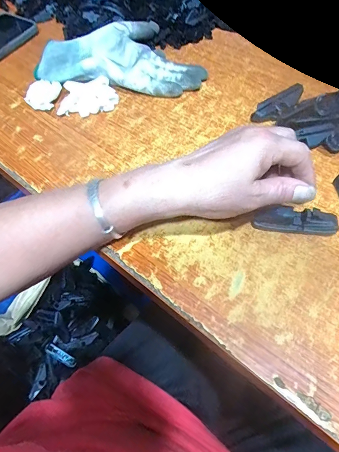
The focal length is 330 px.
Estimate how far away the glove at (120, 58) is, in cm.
43.2
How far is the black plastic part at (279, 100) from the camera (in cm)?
38.0
